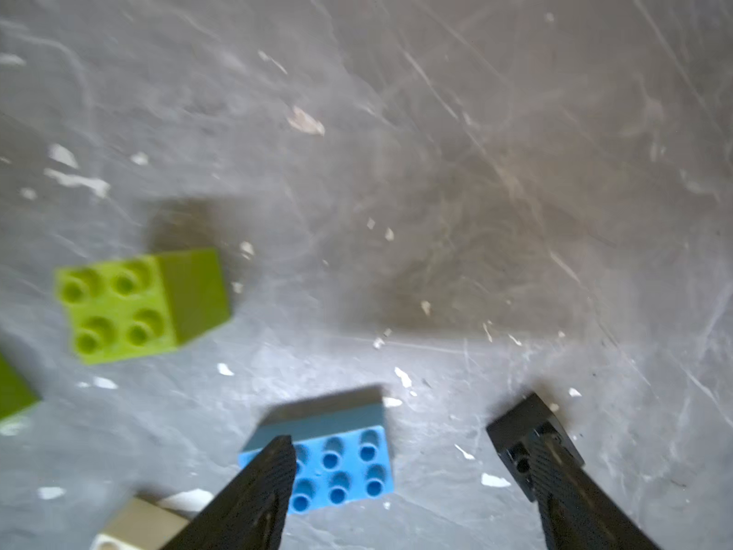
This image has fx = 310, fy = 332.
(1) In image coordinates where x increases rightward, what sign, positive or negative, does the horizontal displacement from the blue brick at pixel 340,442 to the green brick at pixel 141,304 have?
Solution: Negative.
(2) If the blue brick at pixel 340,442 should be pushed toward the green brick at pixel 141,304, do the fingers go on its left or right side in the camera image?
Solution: Right.
